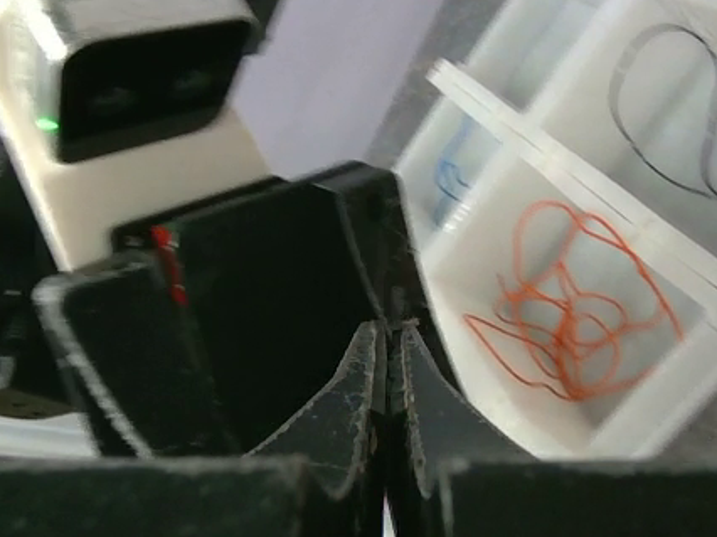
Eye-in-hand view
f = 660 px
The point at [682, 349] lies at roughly 31.1 cm from the camera.
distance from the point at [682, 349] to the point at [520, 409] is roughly 8.7 cm
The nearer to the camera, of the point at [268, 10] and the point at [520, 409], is the point at [268, 10].
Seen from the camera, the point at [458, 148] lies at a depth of 57.9 cm.
